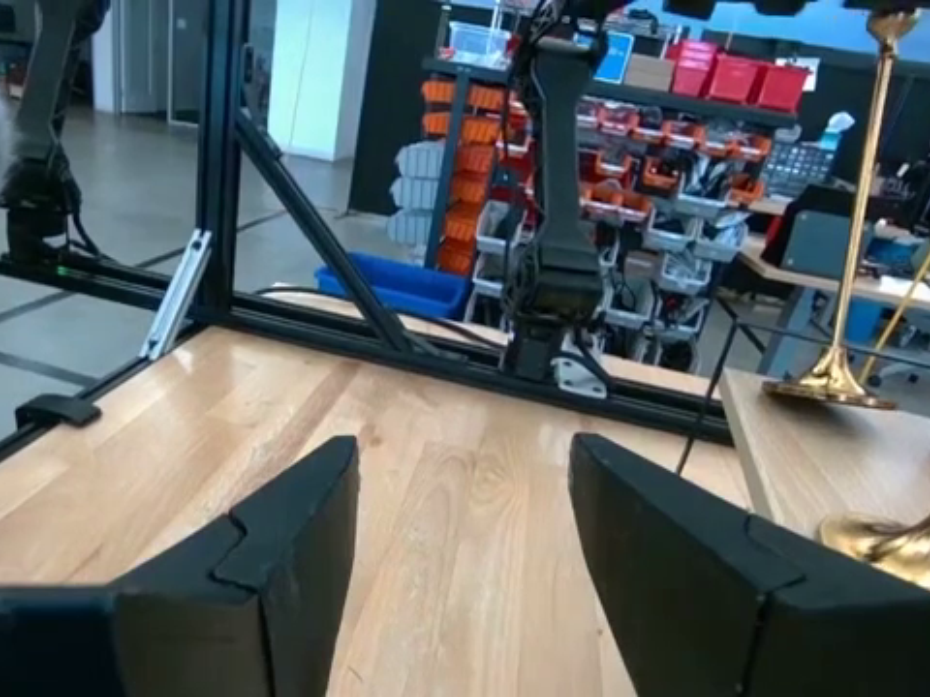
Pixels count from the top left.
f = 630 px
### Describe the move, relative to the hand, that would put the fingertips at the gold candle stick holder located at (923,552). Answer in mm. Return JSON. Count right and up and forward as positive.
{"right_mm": 177, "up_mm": -90, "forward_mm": 90}

